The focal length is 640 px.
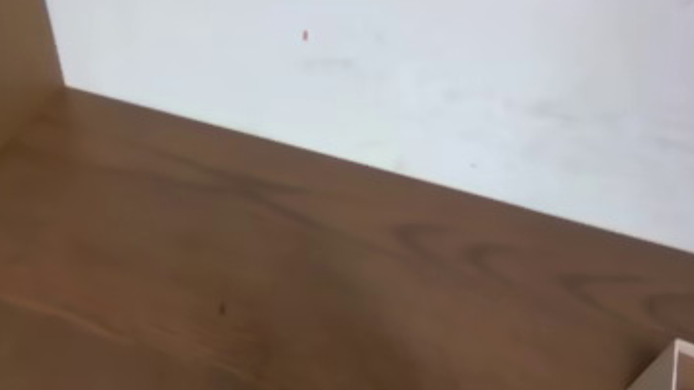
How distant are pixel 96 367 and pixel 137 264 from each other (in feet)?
0.441

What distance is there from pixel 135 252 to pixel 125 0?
31.9cm

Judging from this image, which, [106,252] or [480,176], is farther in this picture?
[480,176]

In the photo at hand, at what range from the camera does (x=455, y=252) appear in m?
0.768

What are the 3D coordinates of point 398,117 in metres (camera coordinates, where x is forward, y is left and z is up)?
(0.797, -0.060, 0.093)

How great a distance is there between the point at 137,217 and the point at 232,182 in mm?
130

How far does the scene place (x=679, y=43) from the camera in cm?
65.6

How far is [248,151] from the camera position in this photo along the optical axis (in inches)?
33.51

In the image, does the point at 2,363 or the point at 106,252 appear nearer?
the point at 2,363

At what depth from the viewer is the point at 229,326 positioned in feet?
2.140

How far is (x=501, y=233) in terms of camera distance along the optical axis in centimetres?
80.2

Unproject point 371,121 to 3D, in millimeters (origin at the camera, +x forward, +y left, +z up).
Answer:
(812, -28, 90)

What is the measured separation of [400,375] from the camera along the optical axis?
2.096ft

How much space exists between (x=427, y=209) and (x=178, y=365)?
369mm

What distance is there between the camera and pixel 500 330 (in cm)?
69.6

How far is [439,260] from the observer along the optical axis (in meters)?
0.757
